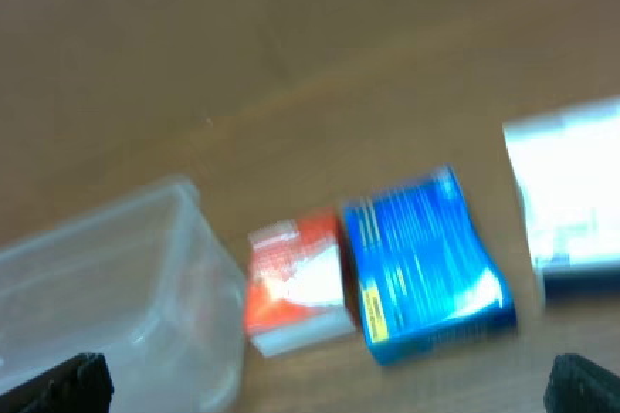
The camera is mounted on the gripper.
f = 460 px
TCP lateral offset to the blue box seen at (434, 291) (centimeters) = right: 6.2
measured depth of the blue box seen at (434, 291) (centimeters) = 25.9
gripper advance to level with the container seen at (119, 285) (centimeters) = 24.2
